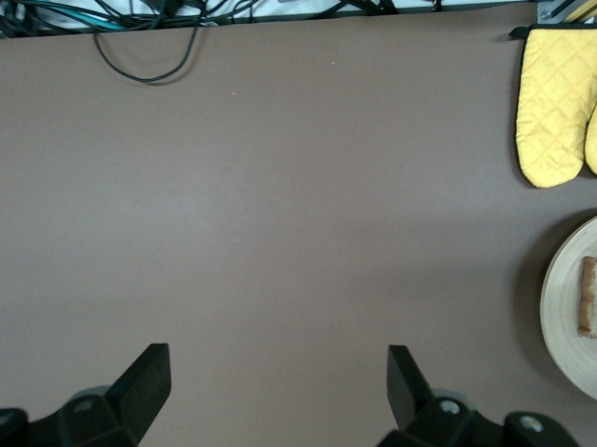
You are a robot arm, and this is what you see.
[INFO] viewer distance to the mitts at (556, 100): 53.0 cm
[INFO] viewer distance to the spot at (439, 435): 9.0 cm
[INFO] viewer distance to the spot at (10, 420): 9.7 cm
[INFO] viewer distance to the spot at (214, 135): 56.0 cm
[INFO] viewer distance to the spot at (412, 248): 55.5 cm
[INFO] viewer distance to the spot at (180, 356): 56.5 cm
